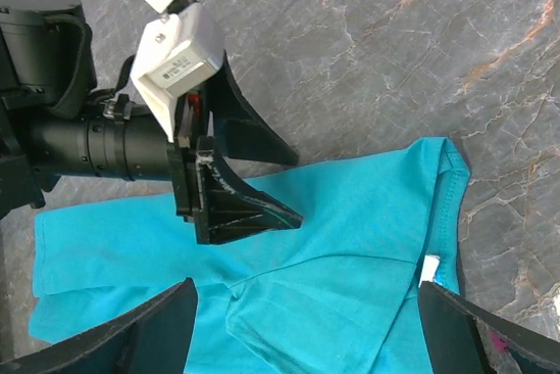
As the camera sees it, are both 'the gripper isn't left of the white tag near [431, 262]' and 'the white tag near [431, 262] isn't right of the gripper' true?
No

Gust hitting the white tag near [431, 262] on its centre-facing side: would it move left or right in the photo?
Right

